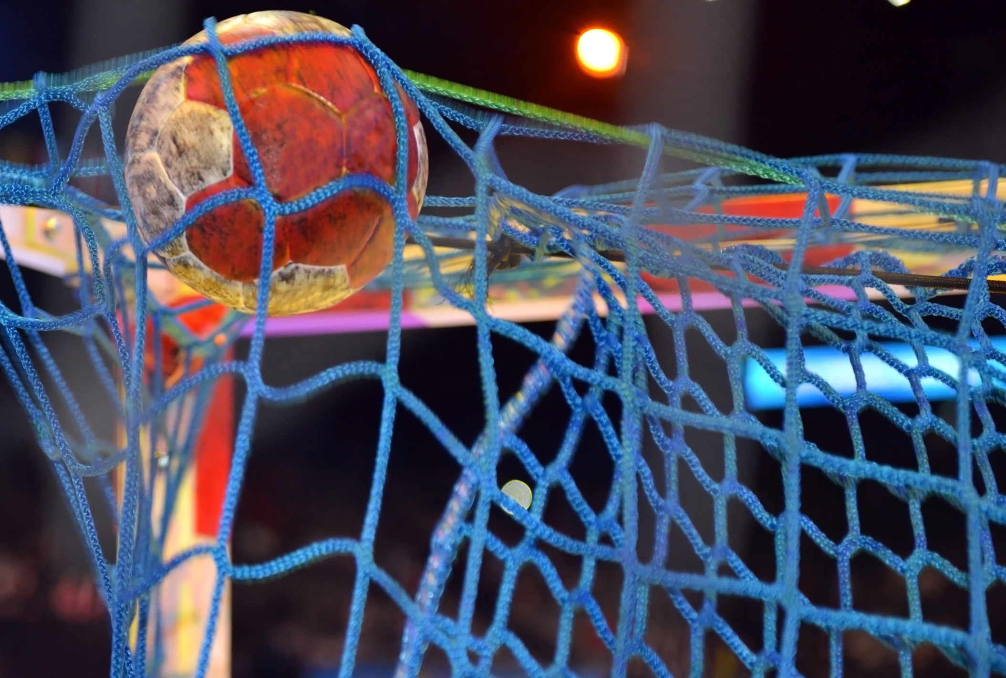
<question>How far away from the viewer does the point at (359, 214) sit?
a: 72.8 centimeters
b: 35.6 centimeters</question>
<answer>a</answer>
<question>Depth estimate for the handball ball, please.
a: 70.7 centimeters
b: 266.0 centimeters
c: 516.1 centimeters
d: 137.1 centimeters</question>
<answer>a</answer>
<question>What is the distance between the camera and the point at (336, 257)?
a: 111.4 centimeters
b: 48.6 centimeters
c: 73.6 centimeters</question>
<answer>c</answer>
<question>Distance of the point at (332, 52) from the lens?
a: 44.2 centimeters
b: 26.9 centimeters
c: 72.7 centimeters</question>
<answer>c</answer>
